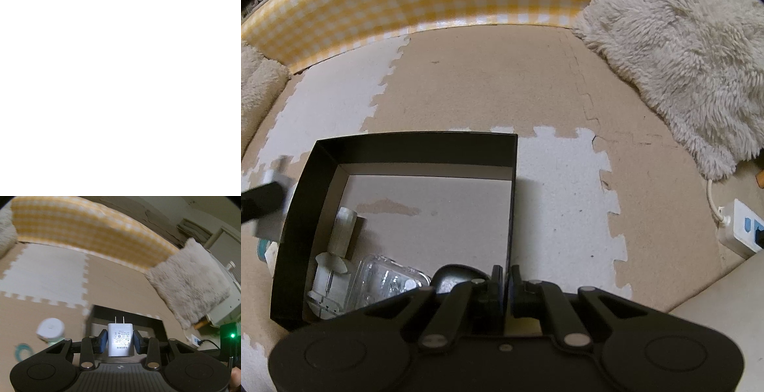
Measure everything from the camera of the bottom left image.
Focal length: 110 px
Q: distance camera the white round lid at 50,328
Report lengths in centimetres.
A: 18.7cm.
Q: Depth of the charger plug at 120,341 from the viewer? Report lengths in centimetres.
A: I'd say 13.4cm.
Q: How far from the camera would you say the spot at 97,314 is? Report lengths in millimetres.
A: It's 242mm away.
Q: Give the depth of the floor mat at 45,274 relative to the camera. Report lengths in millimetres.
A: Roughly 278mm.
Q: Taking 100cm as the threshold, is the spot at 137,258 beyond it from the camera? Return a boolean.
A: false
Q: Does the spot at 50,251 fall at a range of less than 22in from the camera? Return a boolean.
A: true
